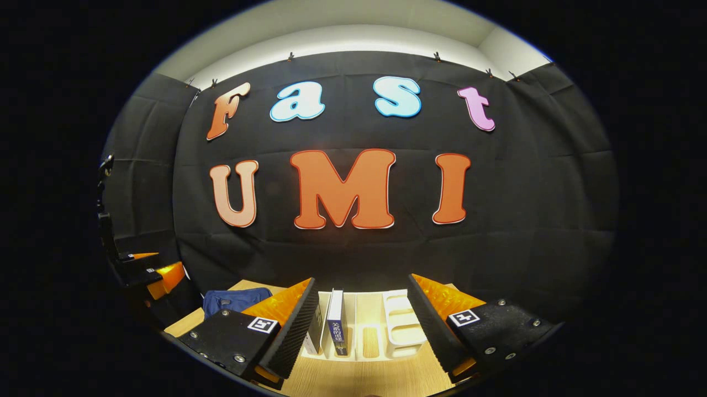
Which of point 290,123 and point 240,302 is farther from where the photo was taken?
point 290,123

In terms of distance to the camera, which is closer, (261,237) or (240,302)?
(240,302)

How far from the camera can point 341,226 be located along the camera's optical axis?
0.622 meters

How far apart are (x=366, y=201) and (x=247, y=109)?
0.665m

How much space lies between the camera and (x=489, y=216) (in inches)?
25.48

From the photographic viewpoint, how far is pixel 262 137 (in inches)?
22.59

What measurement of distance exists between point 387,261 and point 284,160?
23.12 inches

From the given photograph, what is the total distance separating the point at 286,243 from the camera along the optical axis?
2.105 feet

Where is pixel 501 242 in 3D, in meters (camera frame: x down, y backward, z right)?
(0.237, -0.660, 0.773)

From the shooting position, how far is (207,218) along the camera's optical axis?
0.546m

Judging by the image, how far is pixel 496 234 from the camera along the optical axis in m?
0.656

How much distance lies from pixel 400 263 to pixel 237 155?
2.690 ft

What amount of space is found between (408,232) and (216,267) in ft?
2.870

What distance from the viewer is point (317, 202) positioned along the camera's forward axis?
60.8cm

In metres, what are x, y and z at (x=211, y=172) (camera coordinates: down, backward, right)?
(-0.141, -0.528, -0.575)

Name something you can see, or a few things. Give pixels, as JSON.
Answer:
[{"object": "books", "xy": [336, 325]}]

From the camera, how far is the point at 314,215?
613 mm
